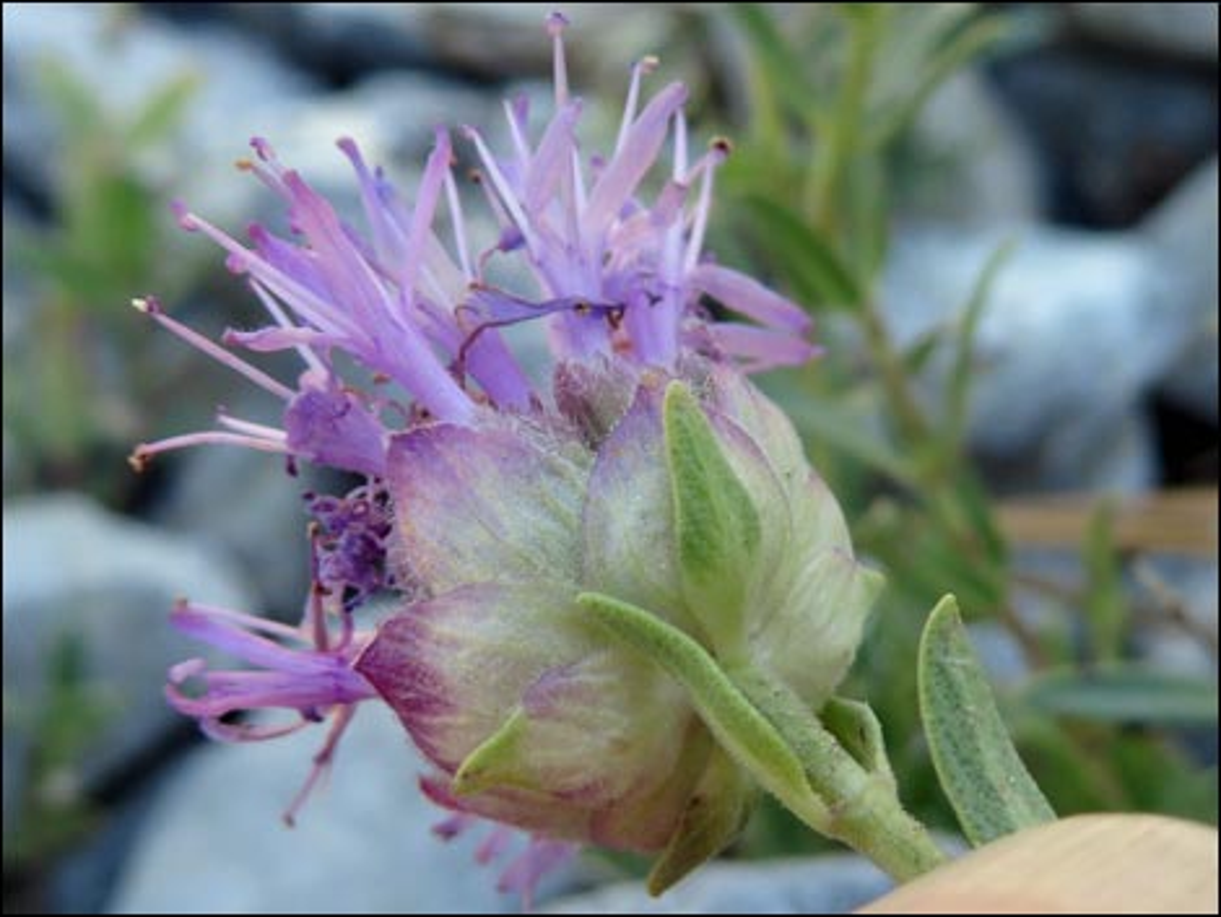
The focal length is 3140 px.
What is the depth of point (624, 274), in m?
0.154
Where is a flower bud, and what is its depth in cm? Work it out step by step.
Pixel: (622, 541)
Opposite edges: (450, 806), (767, 401)
Size in the image = sqrt((767 - 450)**2 + (806 - 401)**2) = 514 px
True size ~ 2.3 cm
Distance = focal length * true size / size in the image = 3140 * 2.3 / 514 = 14.1 cm
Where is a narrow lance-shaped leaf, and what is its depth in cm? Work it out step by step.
Pixel: (710, 520)
Opposite edges: (679, 383), (733, 653)
Size in the image = sqrt((733 - 679)**2 + (653 - 383)**2) = 275 px
True size ~ 1.2 cm
Distance = focal length * true size / size in the image = 3140 * 1.2 / 275 = 13.7 cm
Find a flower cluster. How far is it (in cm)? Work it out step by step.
Pixel: (531, 484)
Opposite edges: (468, 133), (601, 842)
Size in the image = sqrt((601 - 468)**2 + (842 - 133)**2) = 721 px
True size ~ 3.3 cm
Distance = focal length * true size / size in the image = 3140 * 3.3 / 721 = 14.4 cm
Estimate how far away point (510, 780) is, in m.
0.137
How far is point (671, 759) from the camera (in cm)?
14.0
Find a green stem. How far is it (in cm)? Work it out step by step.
Pixel: (845, 785)
Opposite edges: (744, 671), (923, 871)
Size in the image = sqrt((923 - 744)**2 + (871 - 671)**2) = 268 px
True size ~ 1.2 cm
Distance = focal length * true size / size in the image = 3140 * 1.2 / 268 = 14.1 cm
